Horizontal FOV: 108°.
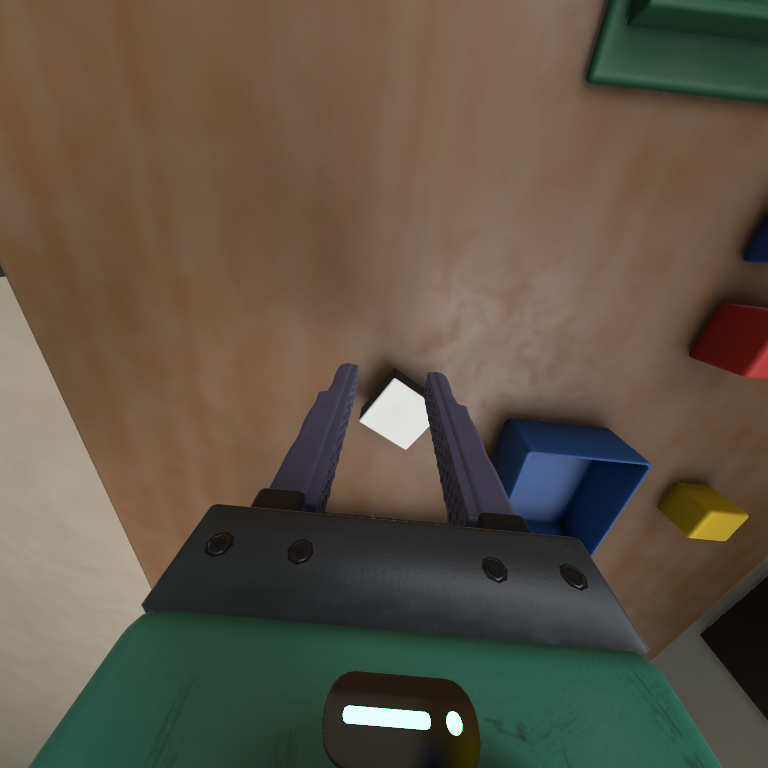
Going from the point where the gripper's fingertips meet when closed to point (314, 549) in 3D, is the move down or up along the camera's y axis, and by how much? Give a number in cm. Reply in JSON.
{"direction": "down", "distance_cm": 3.4}

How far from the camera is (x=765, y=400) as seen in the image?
0.243 meters

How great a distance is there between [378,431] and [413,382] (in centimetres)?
5.0

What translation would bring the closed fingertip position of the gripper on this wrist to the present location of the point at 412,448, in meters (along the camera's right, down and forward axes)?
(0.024, 0.067, 0.111)

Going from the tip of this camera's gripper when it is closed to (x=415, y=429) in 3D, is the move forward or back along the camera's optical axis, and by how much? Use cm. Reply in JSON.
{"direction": "forward", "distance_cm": 6.1}

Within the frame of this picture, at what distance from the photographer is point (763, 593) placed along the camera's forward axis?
361 mm

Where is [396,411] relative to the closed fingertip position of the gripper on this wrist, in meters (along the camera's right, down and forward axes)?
(0.005, 0.024, 0.054)

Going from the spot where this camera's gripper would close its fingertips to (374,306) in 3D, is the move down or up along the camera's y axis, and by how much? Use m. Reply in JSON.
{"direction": "up", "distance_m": 0.059}

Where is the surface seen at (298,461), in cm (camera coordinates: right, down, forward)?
(-2.7, 2.4, 8.7)

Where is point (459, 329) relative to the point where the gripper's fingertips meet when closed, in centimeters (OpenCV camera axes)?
(5.7, -4.2, 5.7)

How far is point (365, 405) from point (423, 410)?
1.97 inches

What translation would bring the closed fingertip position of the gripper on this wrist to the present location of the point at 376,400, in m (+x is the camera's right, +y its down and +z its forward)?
(-0.011, 0.015, 0.051)

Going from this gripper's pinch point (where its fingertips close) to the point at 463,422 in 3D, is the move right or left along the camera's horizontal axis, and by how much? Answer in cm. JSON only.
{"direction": "right", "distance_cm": 2.9}

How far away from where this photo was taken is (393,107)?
6.62 inches

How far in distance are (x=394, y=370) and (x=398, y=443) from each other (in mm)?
63

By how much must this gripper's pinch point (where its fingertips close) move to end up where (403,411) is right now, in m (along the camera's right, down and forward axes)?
(0.011, 0.024, 0.054)

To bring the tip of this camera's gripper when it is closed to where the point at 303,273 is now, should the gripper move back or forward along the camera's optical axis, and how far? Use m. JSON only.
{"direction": "forward", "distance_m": 0.043}

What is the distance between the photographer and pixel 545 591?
0.164ft

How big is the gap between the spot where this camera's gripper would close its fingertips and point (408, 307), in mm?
79

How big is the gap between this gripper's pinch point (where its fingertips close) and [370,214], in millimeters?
119
